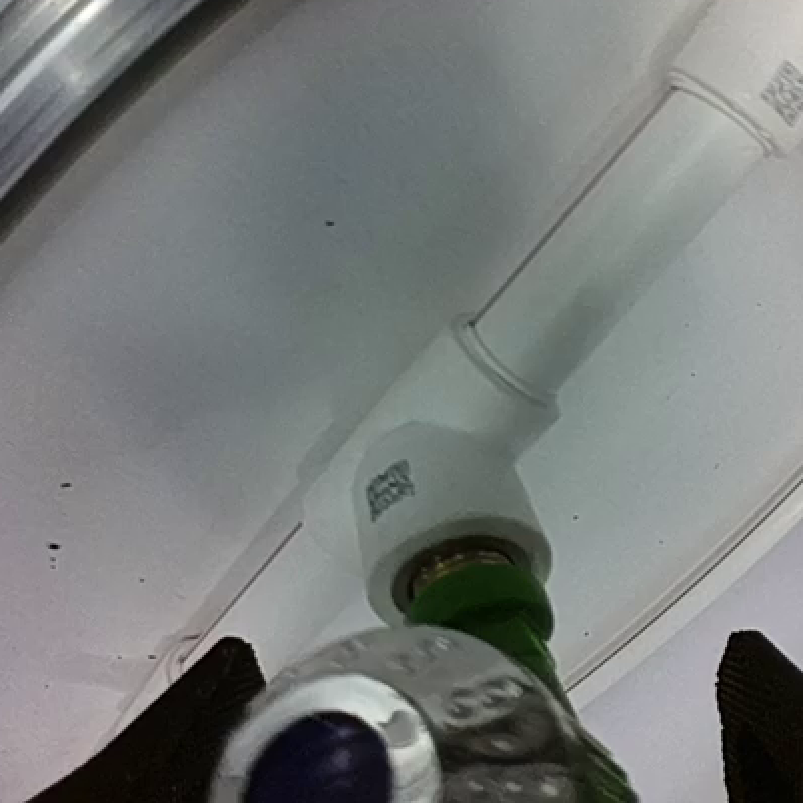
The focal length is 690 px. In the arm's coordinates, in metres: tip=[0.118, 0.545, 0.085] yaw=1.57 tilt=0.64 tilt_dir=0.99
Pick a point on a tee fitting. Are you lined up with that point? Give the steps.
Tee fitting: at (417, 505)
Spot straight below the gripper: (295, 332)
Offset right in the picture ≈ 0.005 m
Offset up in the picture ≈ -0.012 m
Picture right, in the arm's axes = (cos(yaw), sin(yaw)) = (cos(1.57), sin(1.57)) = (0.001, 1.000)
Picture up, in the arm's axes = (-sin(yaw), cos(yaw)) = (-1.000, 0.001)
Move = offset right × picture right + offset up × picture up = 0.005 × (0.001, 1.000) + (-0.012) × (-1.000, 0.001) = (0.012, 0.005) m
Target = tip + move = (0.118, 0.545) + (0.012, 0.005) = (0.130, 0.550) m
Distance to move = √(0.012² + 0.005²) = 0.013 m
Lined up (within 0.02 m)? 0.013 < 0.02, so yes
